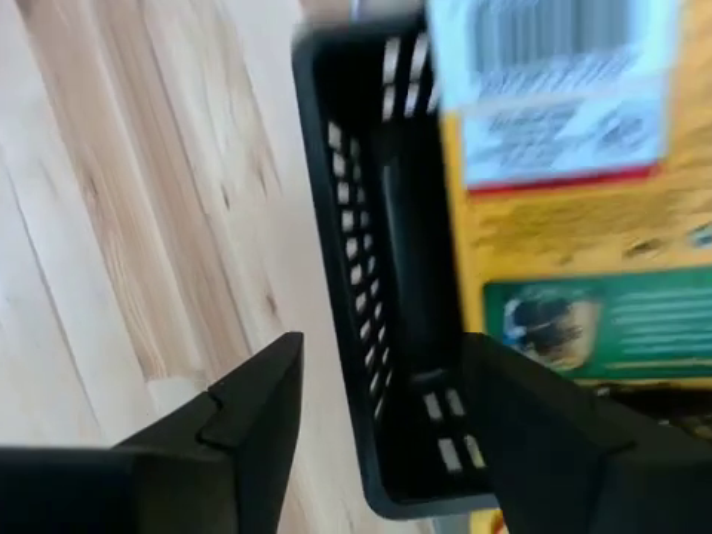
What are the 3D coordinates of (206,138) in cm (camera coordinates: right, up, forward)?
(-9.7, 8.3, 30.9)

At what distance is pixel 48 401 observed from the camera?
33.1 centimetres

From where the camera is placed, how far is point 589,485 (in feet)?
0.20

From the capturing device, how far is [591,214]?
4.33 inches

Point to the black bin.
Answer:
(373,297)

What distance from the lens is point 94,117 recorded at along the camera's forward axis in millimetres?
308

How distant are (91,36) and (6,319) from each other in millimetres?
200

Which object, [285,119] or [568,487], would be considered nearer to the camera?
[568,487]

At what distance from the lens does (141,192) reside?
31.4 cm

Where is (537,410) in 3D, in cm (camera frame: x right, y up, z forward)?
(2.7, -2.2, 7.3)

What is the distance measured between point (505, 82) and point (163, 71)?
0.27 meters

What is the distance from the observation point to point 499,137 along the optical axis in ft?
0.35

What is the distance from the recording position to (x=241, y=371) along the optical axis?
0.08 meters

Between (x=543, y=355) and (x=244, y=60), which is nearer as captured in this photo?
(x=543, y=355)

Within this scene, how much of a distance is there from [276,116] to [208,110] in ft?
0.15

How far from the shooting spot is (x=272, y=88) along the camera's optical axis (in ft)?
1.00

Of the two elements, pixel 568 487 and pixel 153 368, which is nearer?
pixel 568 487

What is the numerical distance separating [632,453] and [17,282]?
0.38 metres
